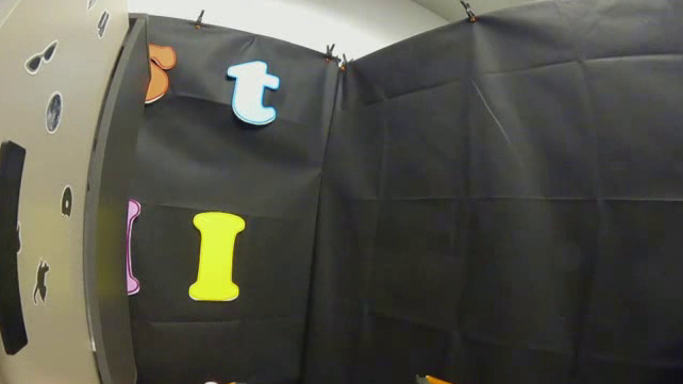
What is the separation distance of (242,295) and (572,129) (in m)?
1.080

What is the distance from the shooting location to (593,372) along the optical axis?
1.501 feet

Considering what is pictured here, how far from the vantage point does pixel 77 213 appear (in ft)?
1.109

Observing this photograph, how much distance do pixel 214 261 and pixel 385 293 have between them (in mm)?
538

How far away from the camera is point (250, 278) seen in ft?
3.477

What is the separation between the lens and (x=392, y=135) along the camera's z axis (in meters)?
1.051

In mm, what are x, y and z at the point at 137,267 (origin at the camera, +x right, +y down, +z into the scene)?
(-589, 233, 838)

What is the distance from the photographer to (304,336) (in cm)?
117.4

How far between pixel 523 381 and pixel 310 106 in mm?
1192

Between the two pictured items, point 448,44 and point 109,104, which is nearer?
point 109,104

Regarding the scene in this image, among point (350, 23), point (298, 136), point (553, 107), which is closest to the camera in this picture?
point (553, 107)

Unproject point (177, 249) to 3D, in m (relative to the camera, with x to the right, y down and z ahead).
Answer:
(-0.490, 0.185, 0.920)

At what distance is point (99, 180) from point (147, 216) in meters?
0.539

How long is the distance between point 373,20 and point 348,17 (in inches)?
7.00

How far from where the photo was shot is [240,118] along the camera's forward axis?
1.063 metres

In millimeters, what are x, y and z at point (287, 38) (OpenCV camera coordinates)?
(-205, -705, 1239)

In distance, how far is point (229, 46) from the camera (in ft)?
3.503

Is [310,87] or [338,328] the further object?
[310,87]

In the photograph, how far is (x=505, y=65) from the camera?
76.3cm

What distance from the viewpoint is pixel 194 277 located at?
3.103 ft

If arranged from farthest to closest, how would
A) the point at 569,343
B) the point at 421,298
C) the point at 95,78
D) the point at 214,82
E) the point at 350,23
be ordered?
the point at 350,23, the point at 214,82, the point at 421,298, the point at 569,343, the point at 95,78

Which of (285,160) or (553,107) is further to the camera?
(285,160)

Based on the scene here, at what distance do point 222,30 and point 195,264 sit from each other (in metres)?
0.925
